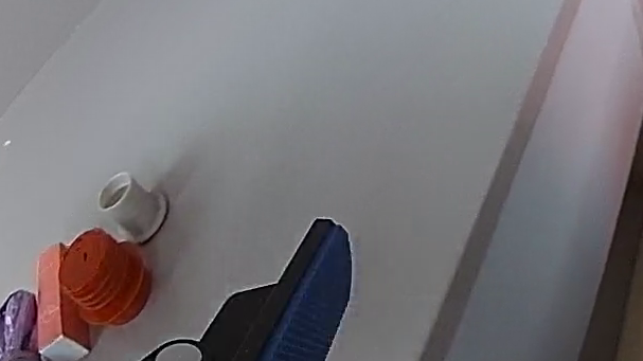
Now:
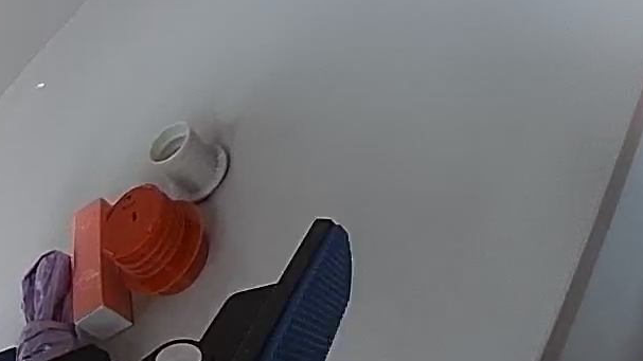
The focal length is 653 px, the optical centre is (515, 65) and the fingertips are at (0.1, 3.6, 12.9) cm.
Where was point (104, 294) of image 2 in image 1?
[63, 326]
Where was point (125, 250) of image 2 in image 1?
[79, 286]
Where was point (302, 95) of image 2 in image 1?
[231, 145]
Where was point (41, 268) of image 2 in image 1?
[10, 305]
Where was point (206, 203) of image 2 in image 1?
[148, 245]
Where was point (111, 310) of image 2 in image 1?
[70, 340]
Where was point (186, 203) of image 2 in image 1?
[131, 245]
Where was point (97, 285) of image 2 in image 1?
[57, 318]
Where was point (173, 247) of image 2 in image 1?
[119, 283]
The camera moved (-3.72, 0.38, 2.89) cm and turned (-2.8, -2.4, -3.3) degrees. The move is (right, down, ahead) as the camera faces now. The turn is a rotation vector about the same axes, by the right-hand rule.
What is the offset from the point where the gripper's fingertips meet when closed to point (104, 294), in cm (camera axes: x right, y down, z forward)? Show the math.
Same point in image 1: (63, 326)
Lens distortion: too large to triangulate
Estimated depth ≈ 21.3 cm
Right of the camera ≈ -16.6 cm
Down from the camera ≈ 9.3 cm
Offset = (right, down, depth) − fingertips = (-16.6, 9.3, 21.3) − (0.1, 3.6, 12.9) = (-16.7, 5.7, 8.4) cm
Between the fingers? no
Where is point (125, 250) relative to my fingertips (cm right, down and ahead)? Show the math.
Same point in image 1: (79, 286)
Lens distortion: too large to triangulate
Estimated depth ≈ 20.9 cm
Right of the camera ≈ -14.9 cm
Down from the camera ≈ 7.1 cm
Offset = (right, down, depth) − fingertips = (-14.9, 7.1, 20.9) − (0.1, 3.6, 12.9) = (-15.0, 3.5, 8.0) cm
Between the fingers? no
